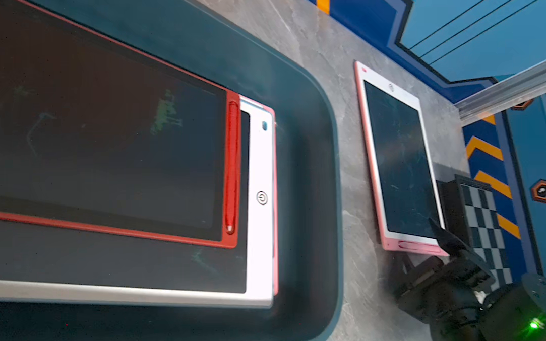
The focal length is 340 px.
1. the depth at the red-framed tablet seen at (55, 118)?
approximately 23.9 cm
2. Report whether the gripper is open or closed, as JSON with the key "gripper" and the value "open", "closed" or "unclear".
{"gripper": "unclear"}
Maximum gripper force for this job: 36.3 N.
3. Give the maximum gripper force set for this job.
36.3 N
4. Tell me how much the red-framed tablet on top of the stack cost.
I can't tell its price from the photo.
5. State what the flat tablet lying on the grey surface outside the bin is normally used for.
writing or drawing
